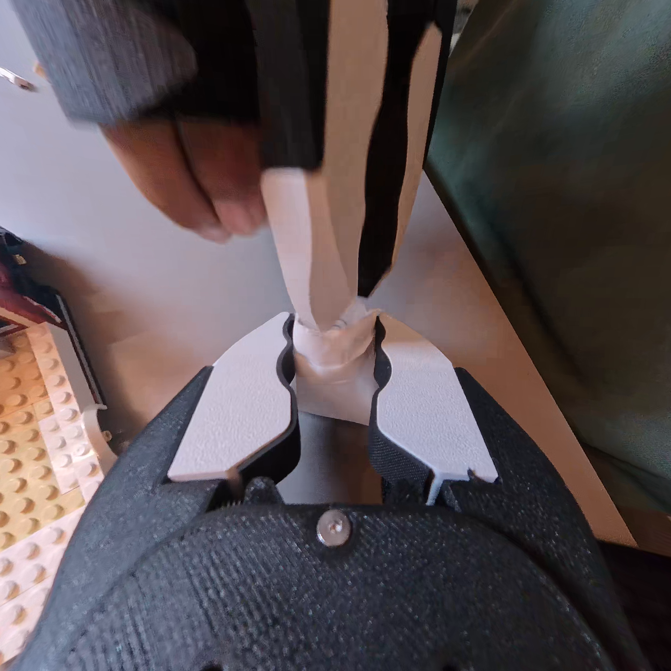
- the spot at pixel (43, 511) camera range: 11 cm.
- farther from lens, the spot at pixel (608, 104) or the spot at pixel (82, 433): The spot at pixel (608, 104).
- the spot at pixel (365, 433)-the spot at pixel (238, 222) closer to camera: The spot at pixel (238, 222).
